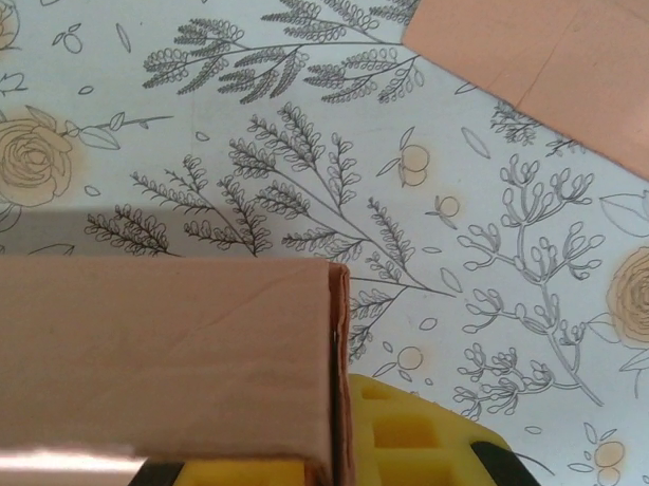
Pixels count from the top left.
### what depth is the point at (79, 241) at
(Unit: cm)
The camera is 12.8 cm from the point at (79, 241).

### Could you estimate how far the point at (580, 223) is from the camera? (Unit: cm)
It's about 14.7 cm away.

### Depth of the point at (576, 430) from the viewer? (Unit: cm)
I'd say 15.9 cm.

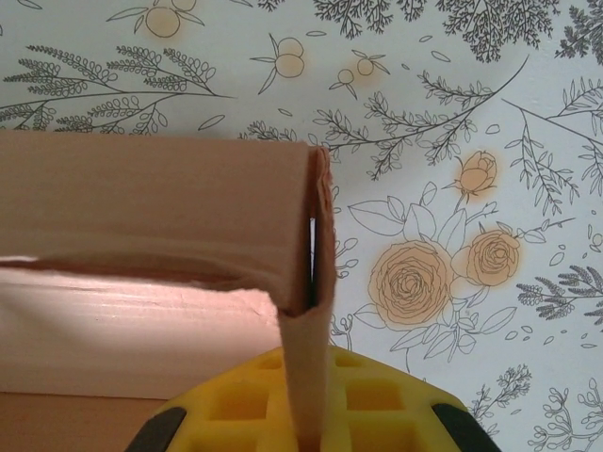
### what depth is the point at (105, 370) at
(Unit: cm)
The camera is 12.9 cm from the point at (105, 370).

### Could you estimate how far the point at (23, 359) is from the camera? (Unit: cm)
It's about 12.5 cm away.

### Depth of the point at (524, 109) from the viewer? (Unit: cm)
I'd say 16.1 cm.

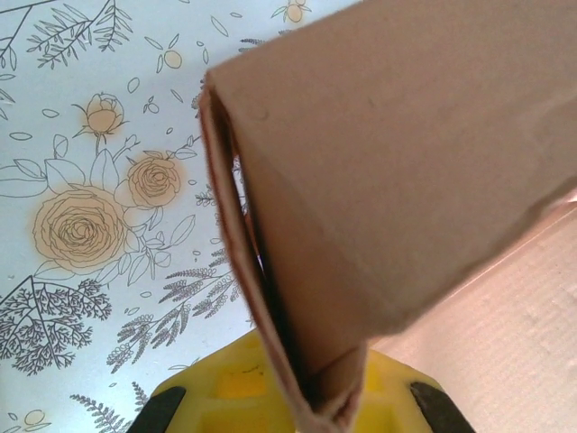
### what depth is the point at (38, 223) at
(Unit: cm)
The camera is 15.8 cm from the point at (38, 223).

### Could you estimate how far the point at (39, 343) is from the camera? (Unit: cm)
It's about 16.3 cm away.

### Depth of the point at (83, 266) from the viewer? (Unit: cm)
I'd say 17.0 cm.

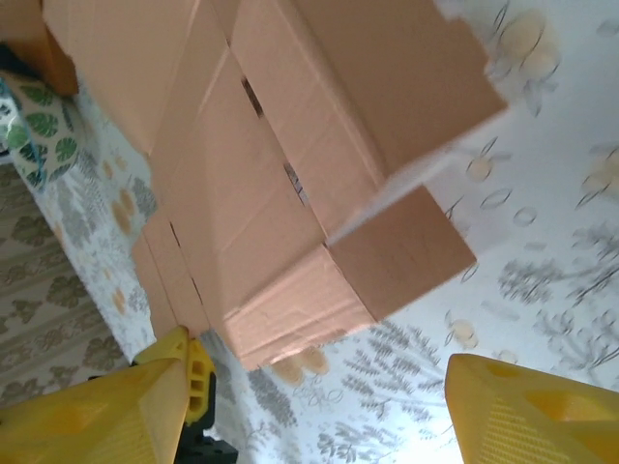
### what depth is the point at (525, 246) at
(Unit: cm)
The camera is 13.5 cm from the point at (525, 246).

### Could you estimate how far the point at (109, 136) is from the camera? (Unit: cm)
It's about 35.0 cm away.

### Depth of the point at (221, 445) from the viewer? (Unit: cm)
I'd say 27.6 cm.

